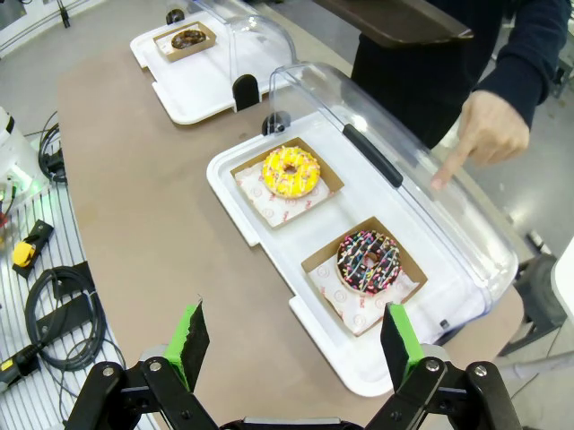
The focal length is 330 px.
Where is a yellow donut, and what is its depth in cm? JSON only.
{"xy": [291, 172], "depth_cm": 52.5}
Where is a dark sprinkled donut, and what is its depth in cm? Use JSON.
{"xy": [188, 38], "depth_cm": 73.0}
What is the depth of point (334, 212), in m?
0.524
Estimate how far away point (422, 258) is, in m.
0.491
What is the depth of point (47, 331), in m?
0.527
